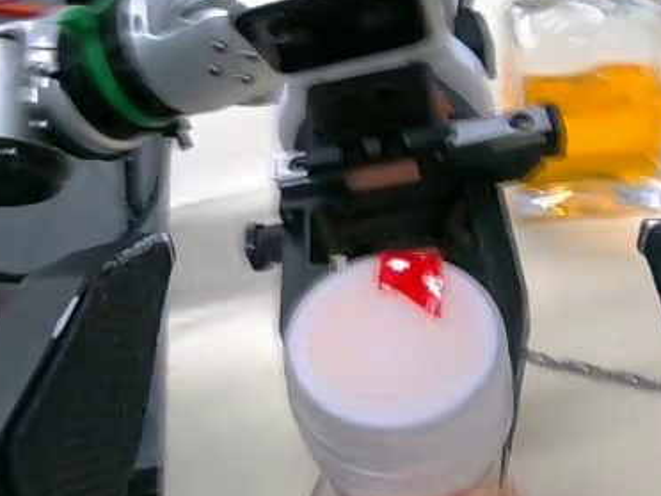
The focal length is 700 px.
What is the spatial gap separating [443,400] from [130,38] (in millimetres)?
207

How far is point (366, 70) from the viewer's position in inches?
7.14

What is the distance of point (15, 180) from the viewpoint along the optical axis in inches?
11.64

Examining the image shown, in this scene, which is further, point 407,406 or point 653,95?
point 653,95

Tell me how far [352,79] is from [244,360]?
212 mm

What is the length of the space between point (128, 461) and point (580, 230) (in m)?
0.36

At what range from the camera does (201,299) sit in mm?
394

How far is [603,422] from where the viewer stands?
0.32 meters

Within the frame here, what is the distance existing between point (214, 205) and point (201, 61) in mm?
203

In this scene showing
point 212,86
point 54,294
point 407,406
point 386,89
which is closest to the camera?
point 54,294

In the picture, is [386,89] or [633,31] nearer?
[386,89]

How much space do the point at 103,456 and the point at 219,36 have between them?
0.641 ft

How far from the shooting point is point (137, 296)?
89mm

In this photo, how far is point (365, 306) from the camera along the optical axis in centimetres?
10.6

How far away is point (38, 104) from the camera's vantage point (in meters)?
0.28

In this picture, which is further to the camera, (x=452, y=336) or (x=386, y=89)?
(x=386, y=89)

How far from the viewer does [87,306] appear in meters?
0.07

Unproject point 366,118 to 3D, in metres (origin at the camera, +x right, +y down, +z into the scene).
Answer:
(0.010, -0.034, 0.182)

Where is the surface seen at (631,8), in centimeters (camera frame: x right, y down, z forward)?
(14.7, -11.7, 33.2)

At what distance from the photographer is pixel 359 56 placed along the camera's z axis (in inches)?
6.78

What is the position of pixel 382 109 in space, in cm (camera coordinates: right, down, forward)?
(1.4, -3.6, 18.2)

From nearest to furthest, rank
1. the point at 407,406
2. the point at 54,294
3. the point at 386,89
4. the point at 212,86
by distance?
the point at 54,294 < the point at 407,406 < the point at 386,89 < the point at 212,86
